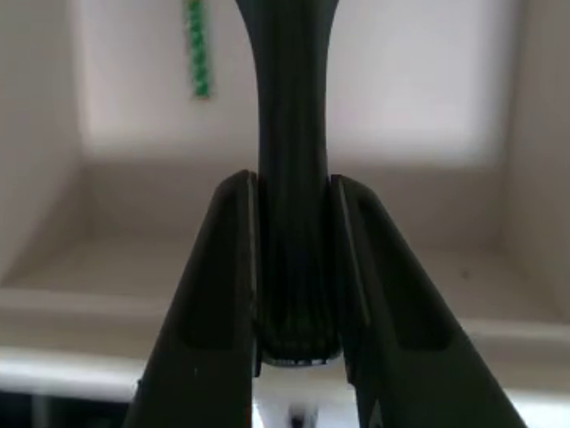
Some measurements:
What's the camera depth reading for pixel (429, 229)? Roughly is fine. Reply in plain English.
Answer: Pixel (429, 229) sits 43 cm from the camera.
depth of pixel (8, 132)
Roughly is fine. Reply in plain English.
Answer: The distance from the camera to pixel (8, 132) comes out to 32 cm.
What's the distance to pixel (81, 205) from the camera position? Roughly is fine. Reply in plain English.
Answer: From the lens, pixel (81, 205) is about 42 cm away.
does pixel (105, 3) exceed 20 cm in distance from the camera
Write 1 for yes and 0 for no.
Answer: 1
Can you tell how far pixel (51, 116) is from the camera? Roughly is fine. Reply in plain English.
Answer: The camera is separated from pixel (51, 116) by 37 cm.
